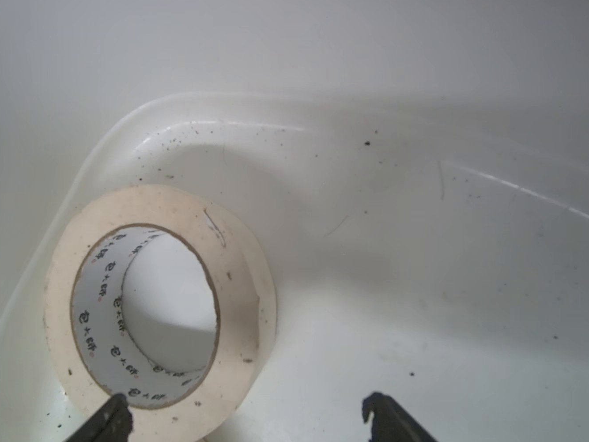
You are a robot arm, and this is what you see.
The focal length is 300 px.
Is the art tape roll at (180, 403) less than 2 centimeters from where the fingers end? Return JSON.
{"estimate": false}
